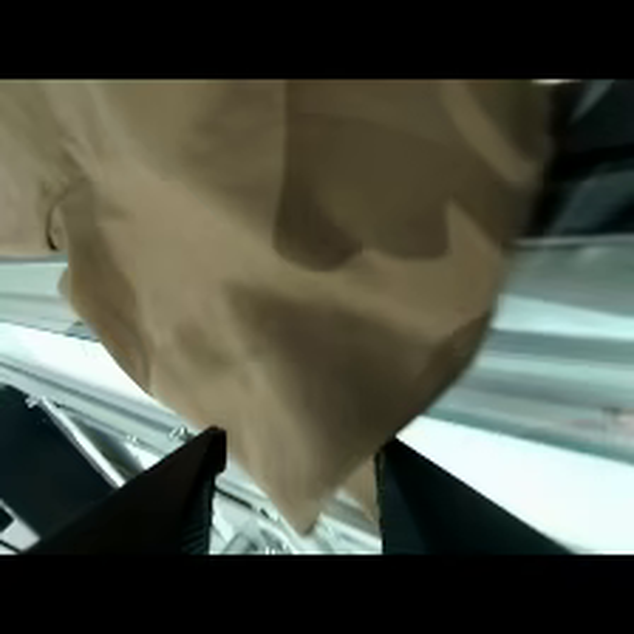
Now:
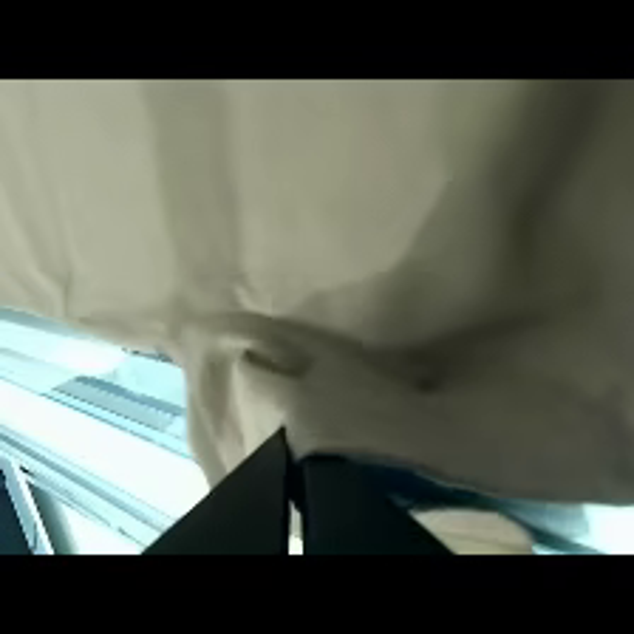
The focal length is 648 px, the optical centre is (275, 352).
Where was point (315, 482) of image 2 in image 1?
on the gripper
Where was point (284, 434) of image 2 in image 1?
on the gripper
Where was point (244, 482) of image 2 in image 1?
on the gripper
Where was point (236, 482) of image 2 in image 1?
on the gripper
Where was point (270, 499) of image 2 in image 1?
on the gripper
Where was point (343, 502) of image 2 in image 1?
on the gripper
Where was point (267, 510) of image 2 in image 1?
on the gripper
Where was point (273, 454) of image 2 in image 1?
on the gripper
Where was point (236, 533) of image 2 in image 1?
on the gripper
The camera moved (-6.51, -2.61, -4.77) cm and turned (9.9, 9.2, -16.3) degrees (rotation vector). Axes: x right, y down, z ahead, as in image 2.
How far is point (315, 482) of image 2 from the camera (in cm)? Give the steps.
Match in image 1: it moves with the camera, so can't triangulate
Depth by eye ≈ 13.0 cm
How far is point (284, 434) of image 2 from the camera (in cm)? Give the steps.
Match in image 1: it moves with the camera, so can't triangulate
Depth by eye ≈ 15.8 cm
